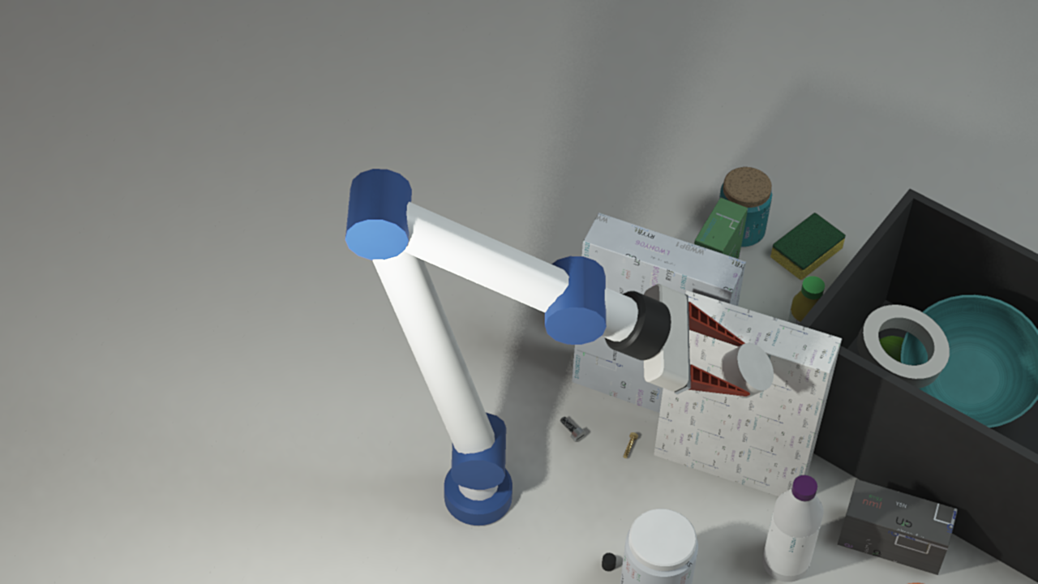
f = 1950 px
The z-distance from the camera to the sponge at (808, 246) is 2.80 meters.
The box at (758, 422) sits 2.46 meters from the camera.
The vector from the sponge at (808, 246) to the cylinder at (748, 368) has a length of 0.54 meters.
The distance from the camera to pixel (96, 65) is 3.03 meters.
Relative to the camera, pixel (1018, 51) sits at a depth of 3.10 meters.
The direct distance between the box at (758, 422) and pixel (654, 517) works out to 0.19 meters.
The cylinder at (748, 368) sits 2.30 meters from the camera.
